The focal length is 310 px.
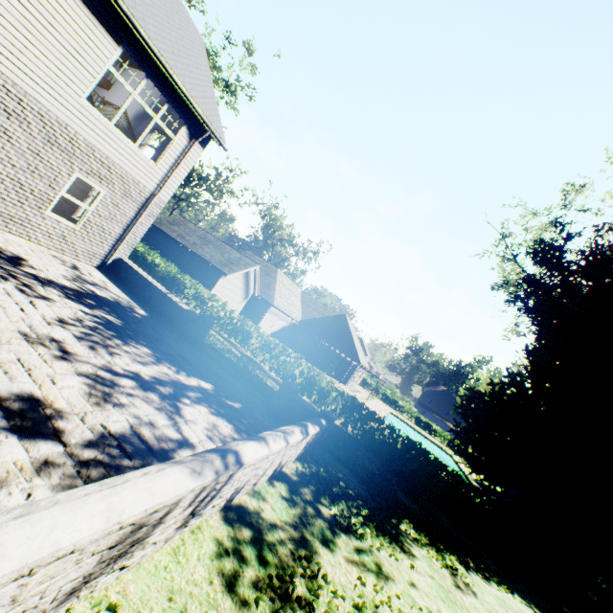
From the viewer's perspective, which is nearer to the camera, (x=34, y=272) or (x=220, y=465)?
(x=220, y=465)

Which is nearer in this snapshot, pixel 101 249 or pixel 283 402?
pixel 283 402

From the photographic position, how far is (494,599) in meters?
6.92

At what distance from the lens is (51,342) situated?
5082mm

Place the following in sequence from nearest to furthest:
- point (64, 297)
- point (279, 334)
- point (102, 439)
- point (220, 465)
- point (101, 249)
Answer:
1. point (220, 465)
2. point (102, 439)
3. point (64, 297)
4. point (101, 249)
5. point (279, 334)

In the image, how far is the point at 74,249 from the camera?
1048 centimetres

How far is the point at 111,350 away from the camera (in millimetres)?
6160

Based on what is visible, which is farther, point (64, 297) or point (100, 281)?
point (100, 281)

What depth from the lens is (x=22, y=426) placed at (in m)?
3.28

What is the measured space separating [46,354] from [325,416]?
6049mm

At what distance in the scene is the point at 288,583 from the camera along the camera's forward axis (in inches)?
143

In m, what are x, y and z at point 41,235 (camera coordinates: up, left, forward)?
(2.22, 8.23, 9.52)

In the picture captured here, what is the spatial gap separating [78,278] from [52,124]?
421 centimetres

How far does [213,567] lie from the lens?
3203mm

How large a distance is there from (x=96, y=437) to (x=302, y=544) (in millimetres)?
3194

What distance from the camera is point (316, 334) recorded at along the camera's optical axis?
139 feet

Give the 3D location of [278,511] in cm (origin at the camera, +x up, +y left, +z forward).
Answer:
(-321, 44, 479)

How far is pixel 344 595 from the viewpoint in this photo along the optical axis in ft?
13.0

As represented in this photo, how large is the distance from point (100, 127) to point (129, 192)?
215 cm

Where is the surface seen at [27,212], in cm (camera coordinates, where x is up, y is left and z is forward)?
(276, 816, 896)

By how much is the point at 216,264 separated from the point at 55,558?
24863 mm

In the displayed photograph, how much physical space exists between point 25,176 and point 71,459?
9.12 metres

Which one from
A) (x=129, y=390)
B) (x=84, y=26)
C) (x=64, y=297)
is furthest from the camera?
(x=84, y=26)
